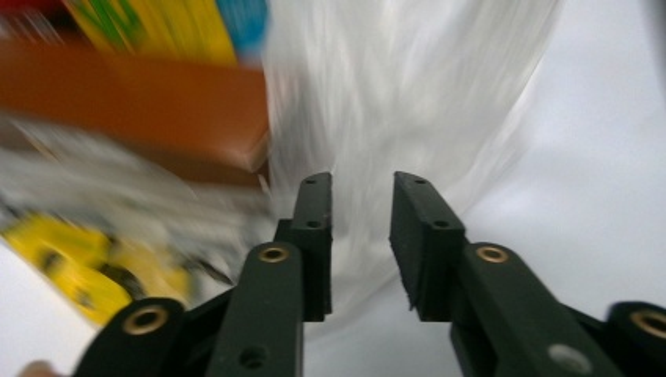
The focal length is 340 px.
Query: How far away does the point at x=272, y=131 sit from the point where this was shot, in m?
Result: 0.119
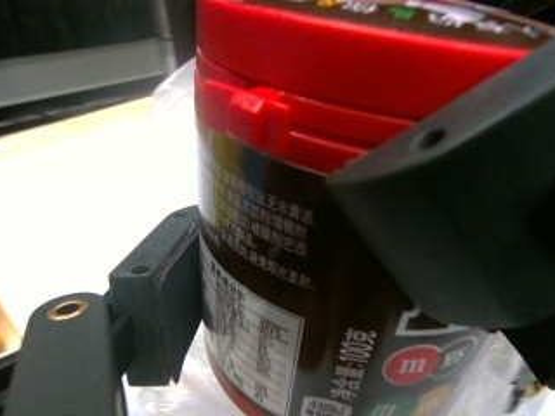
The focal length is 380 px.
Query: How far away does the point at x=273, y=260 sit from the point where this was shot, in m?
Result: 0.058
